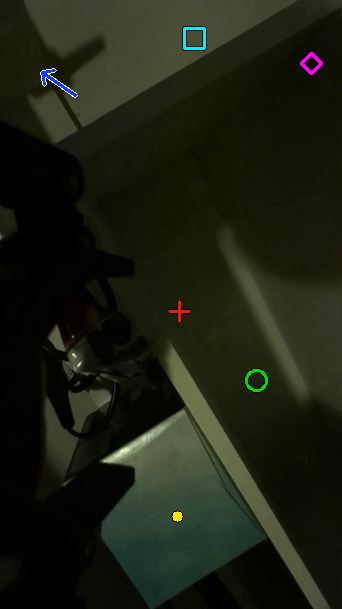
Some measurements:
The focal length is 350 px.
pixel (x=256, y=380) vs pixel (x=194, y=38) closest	pixel (x=194, y=38)
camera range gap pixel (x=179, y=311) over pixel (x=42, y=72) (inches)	5.6
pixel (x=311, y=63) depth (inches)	9.0
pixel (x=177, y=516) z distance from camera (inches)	10.4
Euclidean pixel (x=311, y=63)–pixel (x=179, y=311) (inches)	16.9
